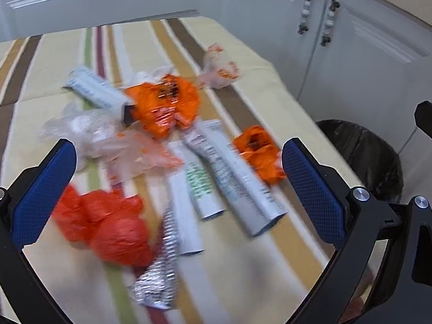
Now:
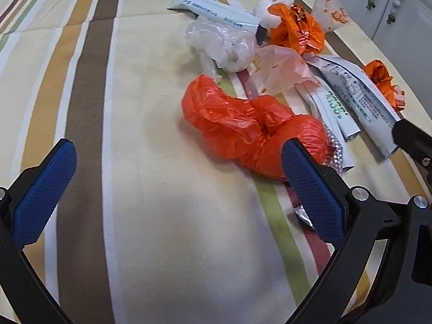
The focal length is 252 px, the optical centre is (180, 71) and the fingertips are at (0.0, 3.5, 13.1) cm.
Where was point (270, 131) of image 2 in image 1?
[94, 226]
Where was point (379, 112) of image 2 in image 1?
[244, 191]
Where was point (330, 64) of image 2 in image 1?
[199, 136]
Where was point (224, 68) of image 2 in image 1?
[85, 156]
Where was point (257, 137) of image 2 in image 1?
[81, 230]
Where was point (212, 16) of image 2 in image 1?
[89, 96]
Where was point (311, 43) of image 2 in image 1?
[180, 116]
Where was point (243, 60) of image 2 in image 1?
[97, 150]
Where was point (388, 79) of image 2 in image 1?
[269, 145]
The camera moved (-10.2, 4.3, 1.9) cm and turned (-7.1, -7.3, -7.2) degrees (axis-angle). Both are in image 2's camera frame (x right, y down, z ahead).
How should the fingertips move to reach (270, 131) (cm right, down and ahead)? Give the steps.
Same point in image 1: (94, 226)
Lens distortion: too large to triangulate
Depth ≈ 13.9 cm
Right of the camera ≈ 5.4 cm
Down from the camera ≈ 3.5 cm
Offset = (right, down, depth) - fingertips = (5.4, 3.5, 13.9) - (0.0, 3.5, 13.1) = (5.4, 0.0, 0.8) cm
Would closing now pinch that exact spot? no
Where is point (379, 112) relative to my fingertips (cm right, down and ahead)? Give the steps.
Same point in image 1: (244, 191)
Lens distortion: too large to triangulate
Depth ≈ 15.3 cm
Right of the camera ≈ 16.0 cm
Down from the camera ≈ 3.3 cm
Offset = (right, down, depth) - fingertips = (16.0, 3.3, 15.3) - (0.0, 3.5, 13.1) = (16.0, -0.2, 2.2) cm
Would closing now pinch that exact spot? no
